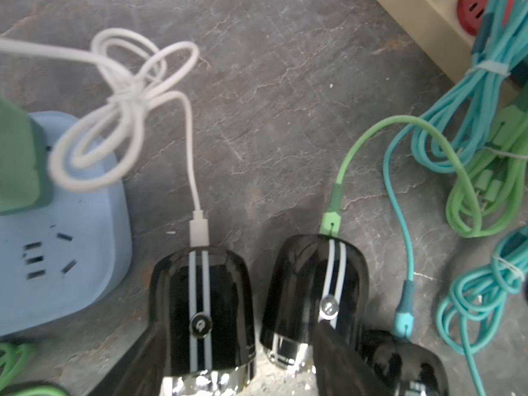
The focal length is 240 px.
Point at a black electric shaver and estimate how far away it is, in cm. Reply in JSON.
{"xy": [320, 279], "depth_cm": 12.8}
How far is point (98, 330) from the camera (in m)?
0.141
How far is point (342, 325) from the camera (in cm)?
12.5
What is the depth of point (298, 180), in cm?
16.7
